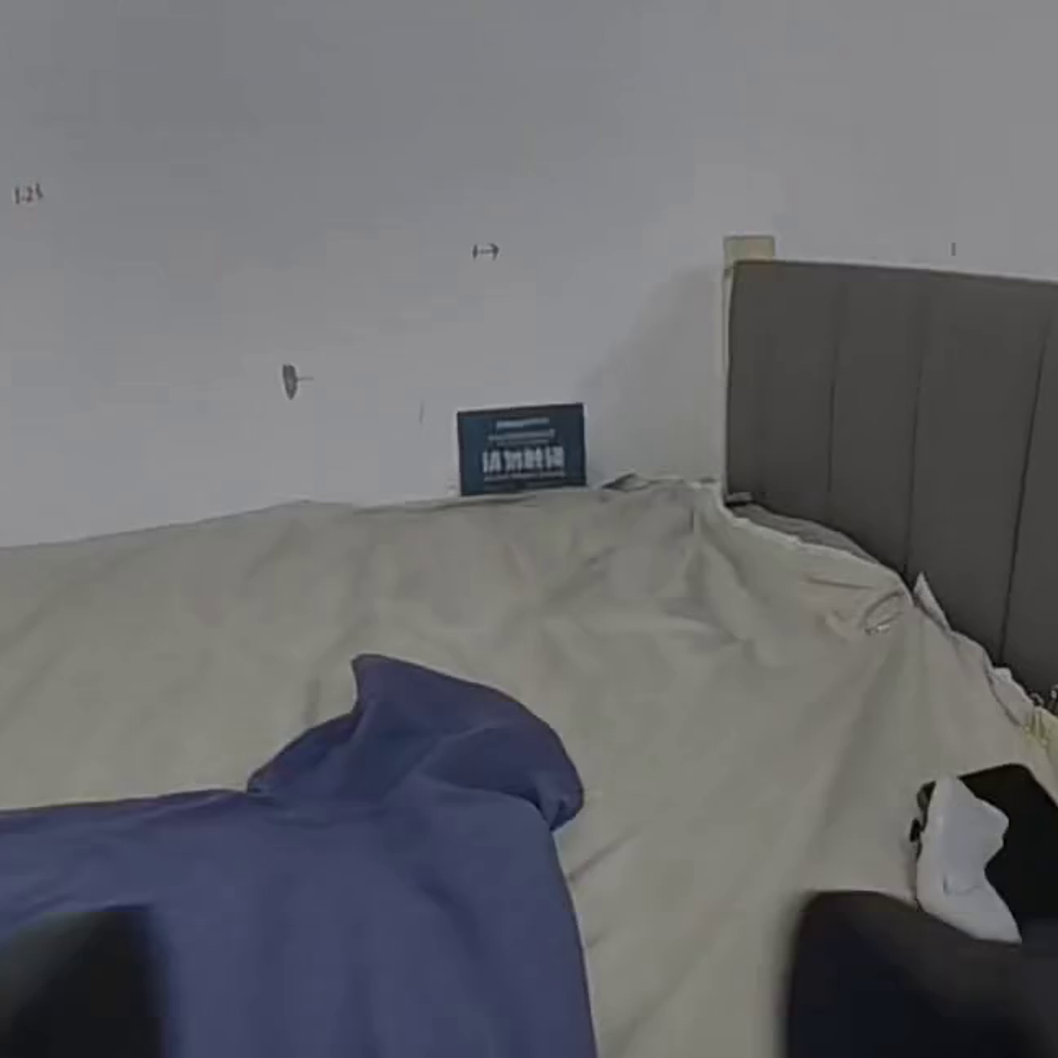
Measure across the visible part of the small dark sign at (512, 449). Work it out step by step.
True size ≈ 17.7 cm
Opposite edges: (459, 453), (585, 445)
Size in pixels = √((585 − 459)² + (453 − 445)²) = 126 px
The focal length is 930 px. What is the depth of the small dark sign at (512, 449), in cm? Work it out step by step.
Depth = focal length × true size ÷ size in pixels = 930 × 17.7 ÷ 126 = 130.6 cm
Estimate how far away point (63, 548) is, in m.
1.109
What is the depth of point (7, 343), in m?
1.152
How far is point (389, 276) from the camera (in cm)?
121.0
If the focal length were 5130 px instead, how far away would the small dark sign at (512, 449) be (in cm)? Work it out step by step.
Depth = focal length × true size ÷ size in pixels = 5130 × 17.7 ÷ 126 = 720.6 cm
